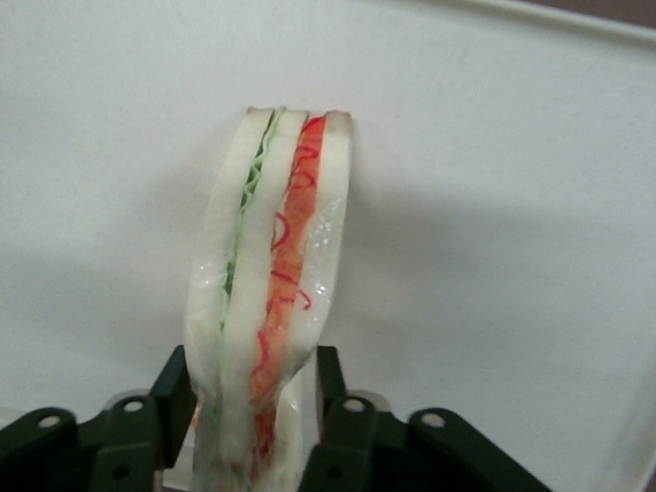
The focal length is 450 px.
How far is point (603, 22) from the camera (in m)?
0.183
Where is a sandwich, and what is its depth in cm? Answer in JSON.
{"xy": [265, 299], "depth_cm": 13.8}
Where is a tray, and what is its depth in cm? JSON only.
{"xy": [518, 173], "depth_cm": 20.1}
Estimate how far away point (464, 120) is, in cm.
19.7
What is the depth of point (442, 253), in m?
0.212
